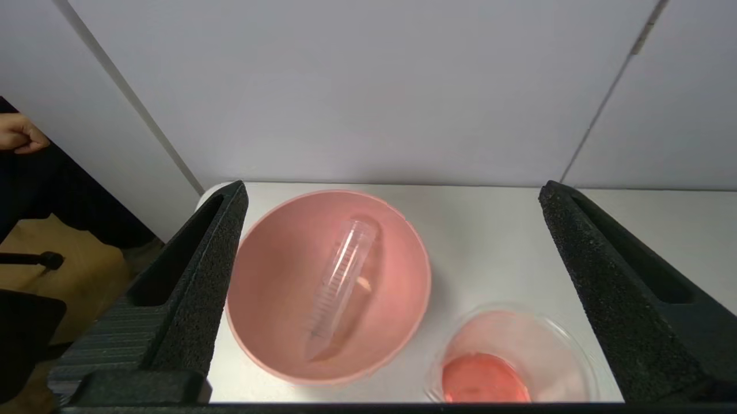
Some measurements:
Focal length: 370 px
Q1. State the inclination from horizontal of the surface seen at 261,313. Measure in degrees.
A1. 68

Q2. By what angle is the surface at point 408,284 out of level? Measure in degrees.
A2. 65

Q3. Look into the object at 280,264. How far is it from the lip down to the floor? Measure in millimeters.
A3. 67

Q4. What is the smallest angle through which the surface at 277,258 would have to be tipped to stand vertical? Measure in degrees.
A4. 23

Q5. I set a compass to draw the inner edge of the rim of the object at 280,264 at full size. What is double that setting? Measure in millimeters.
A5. 141

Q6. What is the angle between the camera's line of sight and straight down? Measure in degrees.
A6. 32

